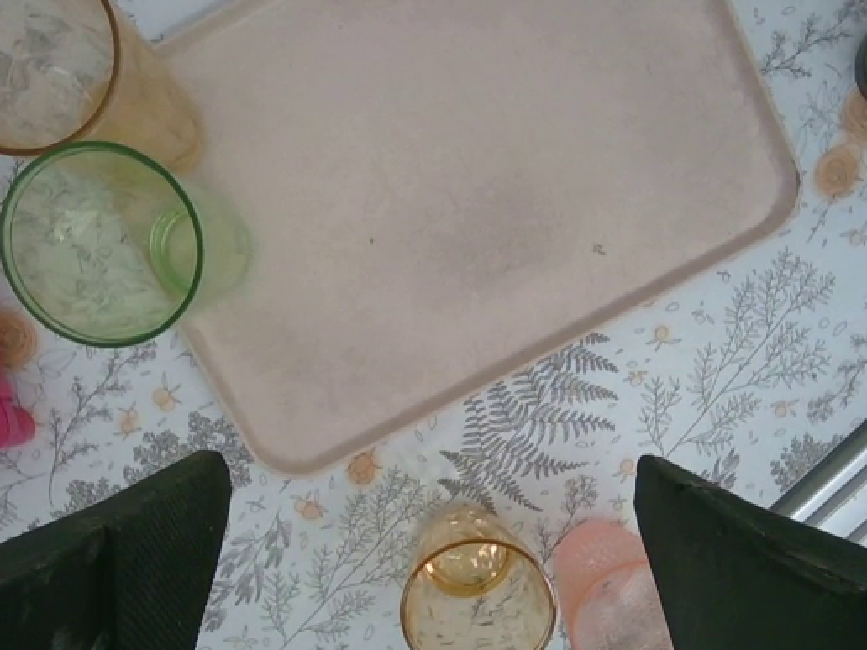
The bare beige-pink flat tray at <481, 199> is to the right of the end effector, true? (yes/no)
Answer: Yes.
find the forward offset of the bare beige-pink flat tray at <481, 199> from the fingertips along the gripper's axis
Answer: Approx. 10.5 inches.
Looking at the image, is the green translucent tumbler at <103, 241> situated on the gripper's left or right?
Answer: Left.
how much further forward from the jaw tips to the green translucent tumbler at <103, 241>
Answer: Approx. 7.2 inches.
